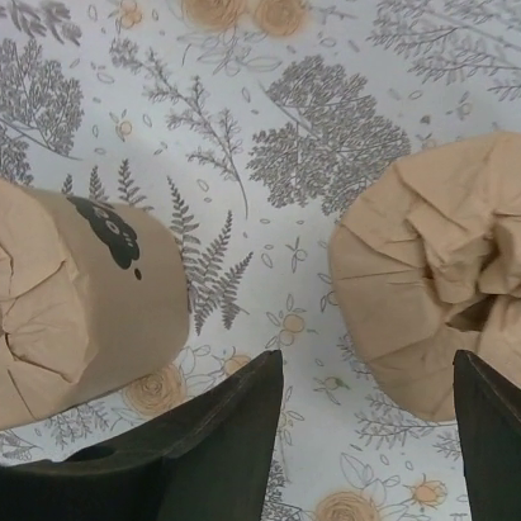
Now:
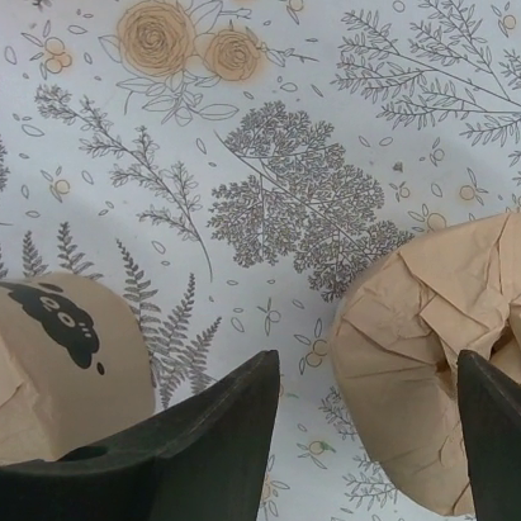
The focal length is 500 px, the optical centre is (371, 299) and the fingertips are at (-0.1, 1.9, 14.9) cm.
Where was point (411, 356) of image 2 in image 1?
[399, 259]
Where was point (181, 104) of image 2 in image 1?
[231, 57]
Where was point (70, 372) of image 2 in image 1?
[110, 268]
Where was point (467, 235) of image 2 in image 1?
[459, 150]
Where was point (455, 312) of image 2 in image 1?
[440, 216]
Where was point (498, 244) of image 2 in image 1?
[488, 158]
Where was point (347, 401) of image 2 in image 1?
[342, 305]
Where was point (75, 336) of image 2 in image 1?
[118, 241]
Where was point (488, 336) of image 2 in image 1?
[470, 240]
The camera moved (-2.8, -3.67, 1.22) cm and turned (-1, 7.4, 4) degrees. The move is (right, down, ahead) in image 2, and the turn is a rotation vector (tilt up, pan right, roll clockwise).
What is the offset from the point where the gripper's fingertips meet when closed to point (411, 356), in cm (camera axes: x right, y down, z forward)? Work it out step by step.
Same point in image 1: (399, 259)
Lens distortion: small
With the camera's turn undone = (399, 259) rotated by (1, -7.4, -4) degrees = (331, 251)
Shift in y = 251 - 356 = -105 px
Pixels from centre = 251 - 299 = -48 px
Depth = (focal length × move down - pixels from centre × move ahead) / shift = (500 × (-3.67) - (-48) × 1.22) / (-105) = (-1835 - (-58.56)) / (-105) = -1776.44 / (-105) = 16.9 cm
Right of the camera = (x - centre x) × depth / focal length = (411 - 371) × 16.9 / 500 = 1.4 cm
Down from the camera = (y - centre y) × depth / focal length = (356 - 299) × 16.9 / 500 = 1.9 cm
From the fingertips = (right, down, depth) - fingertips = (1.4, 1.9, 16.9) - (-0.1, 1.9, 14.9) = (1.5, 0.0, 2.0) cm
Would the fingertips close on that exact spot? maybe
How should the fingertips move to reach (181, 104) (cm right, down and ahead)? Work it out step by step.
Same point in image 1: (231, 57)
Lens distortion: small
With the camera's turn undone = (231, 57) rotated by (1, -7.4, -4) degrees = (139, 47)
Shift in y = 47 - 104 = -57 px
Pixels from centre = 47 - 299 = -252 px
Depth = (focal length × move down - pixels from centre × move ahead) / shift = (500 × (-3.67) - (-252) × 1.22) / (-57) = (-1835 - (-307.44)) / (-57) = -1527.56 / (-57) = 26.8 cm
Right of the camera ≈ -10.3 cm
Down from the camera ≈ -10.6 cm
From the fingertips = (right, down, depth) - fingertips = (-10.3, -10.6, 26.8) - (-0.1, 1.9, 14.9) = (-10.2, -12.5, 11.9) cm
Would the fingertips close on that exact spot? no
